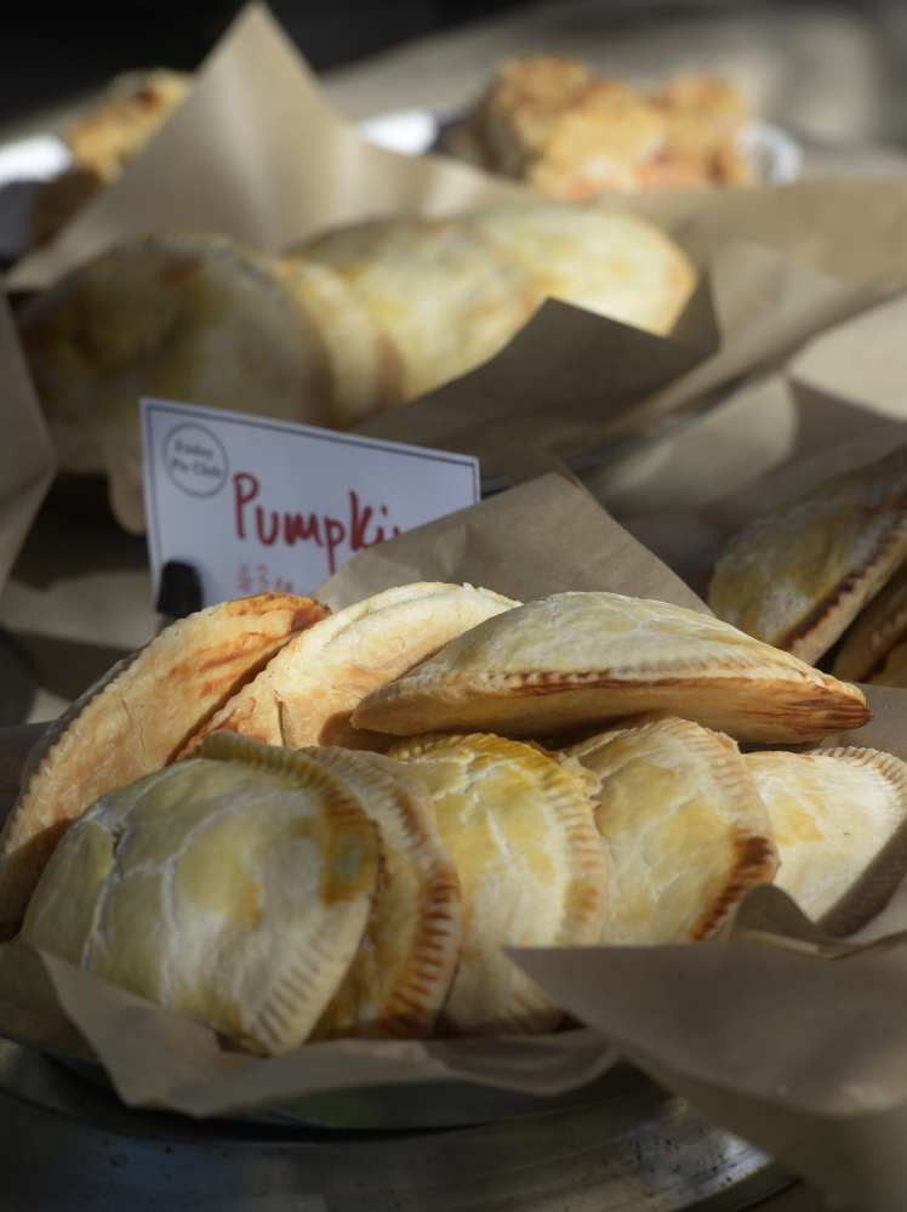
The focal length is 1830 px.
| the baked pastry in background seen at (610, 676) z-depth (millimetres) | 419 |
| the white price card seen at (280, 496) z-depth (millimetres) | 562 |
| pixel (133, 302) z-depth (millimetres) | 674 |
| pixel (40, 840) z-depth (millimetres) | 443 |
| pixel (780, 949) z-depth (millimetres) | 400 |
| pixel (221, 783) z-depth (millimetres) | 424 |
